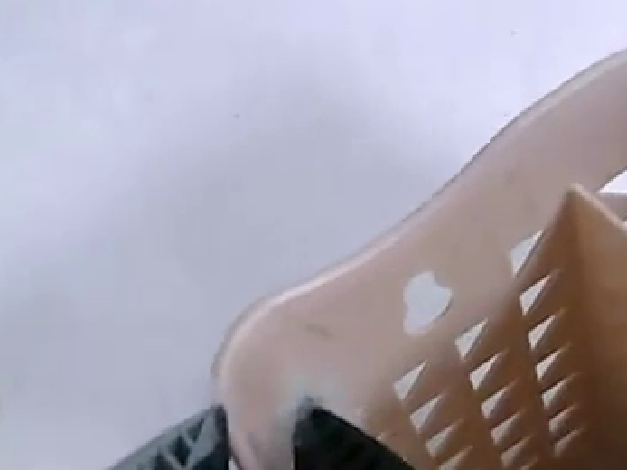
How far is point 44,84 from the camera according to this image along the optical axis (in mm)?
253

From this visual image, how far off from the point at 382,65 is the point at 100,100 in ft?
0.286

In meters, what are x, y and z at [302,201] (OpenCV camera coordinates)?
(-0.003, -0.010, 0.254)

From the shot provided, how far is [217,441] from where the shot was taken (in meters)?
0.121

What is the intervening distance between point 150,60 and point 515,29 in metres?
0.111

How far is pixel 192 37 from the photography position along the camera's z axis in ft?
0.835

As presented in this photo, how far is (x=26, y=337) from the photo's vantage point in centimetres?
24.8

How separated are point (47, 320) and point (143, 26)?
95mm

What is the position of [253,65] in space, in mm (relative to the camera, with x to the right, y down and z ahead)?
(-18, -52, 254)

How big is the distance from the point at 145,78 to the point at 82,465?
0.396 ft

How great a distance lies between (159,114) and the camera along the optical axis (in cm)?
25.3

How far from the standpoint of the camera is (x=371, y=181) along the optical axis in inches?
10.02

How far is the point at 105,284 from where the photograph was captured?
0.251 metres

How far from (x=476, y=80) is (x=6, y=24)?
0.477 feet

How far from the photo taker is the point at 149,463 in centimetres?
11.3

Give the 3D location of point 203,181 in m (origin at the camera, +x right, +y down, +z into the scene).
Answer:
(-0.034, -0.016, 0.253)

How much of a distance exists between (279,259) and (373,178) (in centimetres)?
3.8

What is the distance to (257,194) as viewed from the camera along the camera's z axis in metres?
0.253
